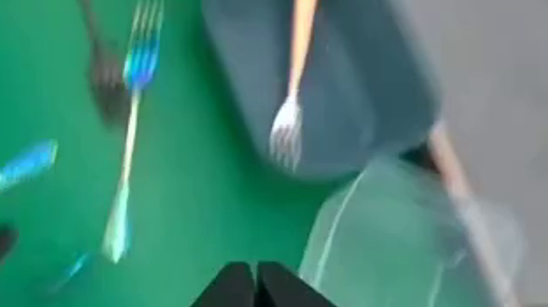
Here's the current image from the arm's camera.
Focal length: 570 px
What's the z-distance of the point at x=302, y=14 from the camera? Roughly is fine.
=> 50 centimeters.
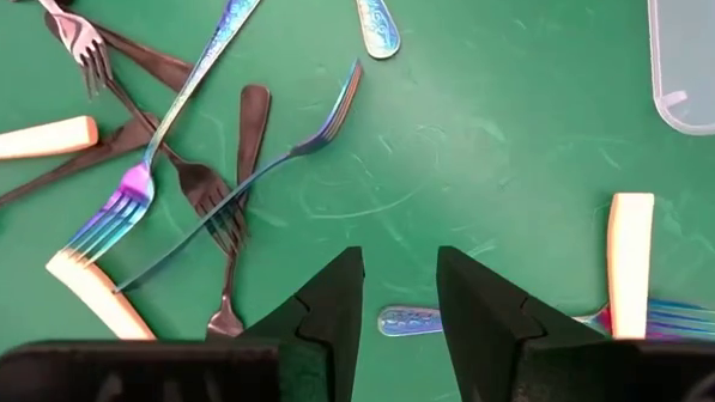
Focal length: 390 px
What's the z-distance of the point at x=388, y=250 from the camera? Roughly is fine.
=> 23 centimeters.
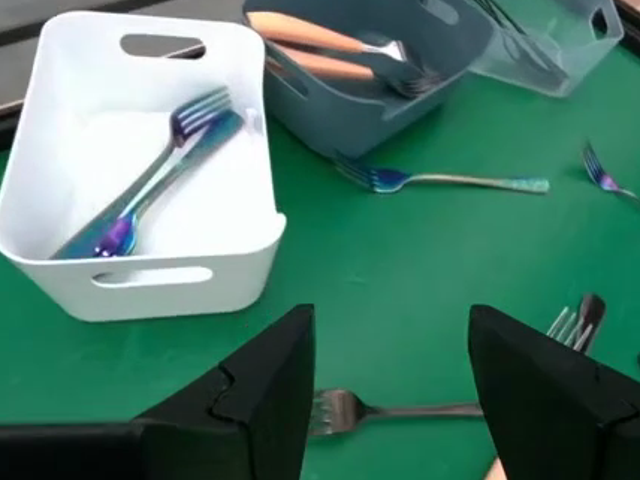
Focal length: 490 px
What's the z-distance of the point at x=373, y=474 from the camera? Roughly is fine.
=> 27 centimeters.
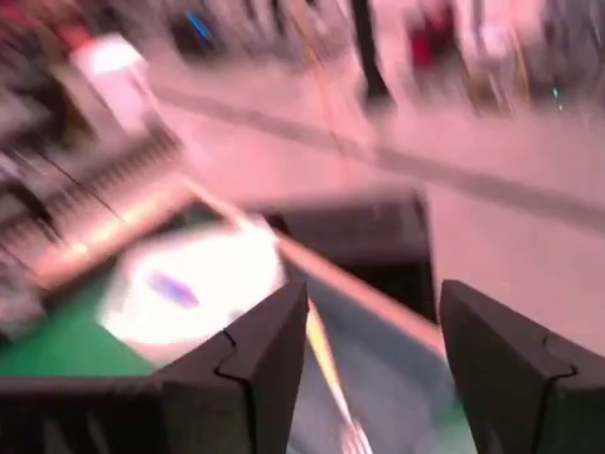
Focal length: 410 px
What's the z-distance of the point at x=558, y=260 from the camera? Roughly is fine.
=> 151 centimeters.
